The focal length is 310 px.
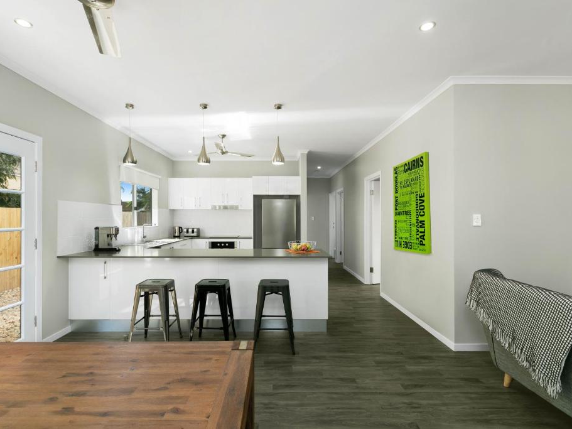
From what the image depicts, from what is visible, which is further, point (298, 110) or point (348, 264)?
point (348, 264)

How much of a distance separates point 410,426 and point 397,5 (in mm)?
2599

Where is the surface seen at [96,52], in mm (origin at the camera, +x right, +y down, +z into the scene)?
(-1530, -1305, 2479)

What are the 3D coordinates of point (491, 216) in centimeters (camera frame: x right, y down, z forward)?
(194, 2, 300)

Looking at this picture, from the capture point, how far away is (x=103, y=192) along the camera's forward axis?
13.2 ft

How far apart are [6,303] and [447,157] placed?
4.21 m

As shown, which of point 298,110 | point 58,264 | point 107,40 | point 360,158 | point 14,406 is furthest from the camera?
point 360,158

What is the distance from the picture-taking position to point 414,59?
8.62 ft

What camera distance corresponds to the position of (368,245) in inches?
233

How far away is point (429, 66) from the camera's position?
2.77m

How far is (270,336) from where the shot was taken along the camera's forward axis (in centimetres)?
333

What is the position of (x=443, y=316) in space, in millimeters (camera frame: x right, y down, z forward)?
(1596, 1032, 3198)

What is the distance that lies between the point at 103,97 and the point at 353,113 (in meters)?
2.90

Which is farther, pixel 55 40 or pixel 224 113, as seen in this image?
pixel 224 113

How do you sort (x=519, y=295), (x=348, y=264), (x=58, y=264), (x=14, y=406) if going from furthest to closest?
(x=348, y=264) → (x=58, y=264) → (x=519, y=295) → (x=14, y=406)

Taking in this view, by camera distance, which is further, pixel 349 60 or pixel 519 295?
pixel 349 60

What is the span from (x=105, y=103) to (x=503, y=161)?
14.0 feet

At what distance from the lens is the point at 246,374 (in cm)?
106

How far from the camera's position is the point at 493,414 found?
2.03 m

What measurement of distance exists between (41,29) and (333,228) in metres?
7.83

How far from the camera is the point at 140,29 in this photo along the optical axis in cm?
219

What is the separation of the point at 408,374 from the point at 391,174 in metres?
2.82

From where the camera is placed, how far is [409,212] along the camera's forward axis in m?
3.90
